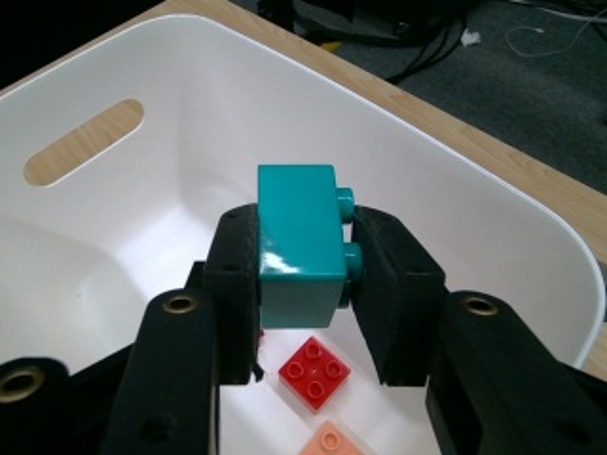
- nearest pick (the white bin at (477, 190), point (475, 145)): The white bin at (477, 190)
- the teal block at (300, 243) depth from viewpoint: 98 millimeters
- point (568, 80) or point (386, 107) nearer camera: Point (386, 107)
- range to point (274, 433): 247 millimeters
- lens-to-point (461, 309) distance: 72 millimeters
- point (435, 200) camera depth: 195 millimeters
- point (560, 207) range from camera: 342 millimeters
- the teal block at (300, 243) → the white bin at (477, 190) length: 106 millimeters
